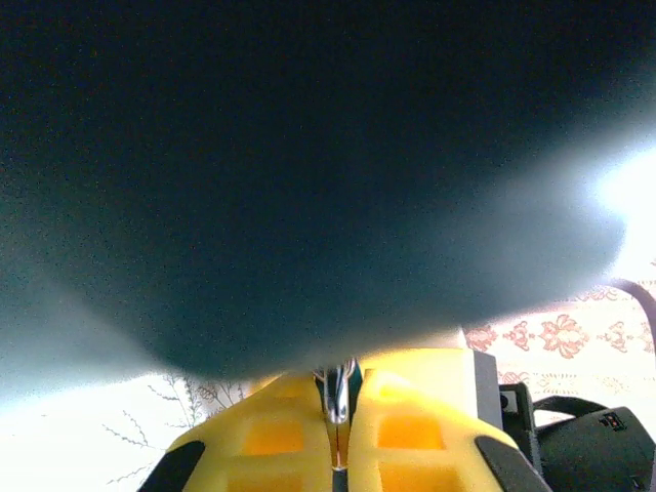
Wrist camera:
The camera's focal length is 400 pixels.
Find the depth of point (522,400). about 17.1 cm
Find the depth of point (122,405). about 12.7 cm
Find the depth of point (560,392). about 59.7 cm
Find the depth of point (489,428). about 6.6 cm
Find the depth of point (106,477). about 11.9 cm
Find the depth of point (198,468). about 5.7 cm
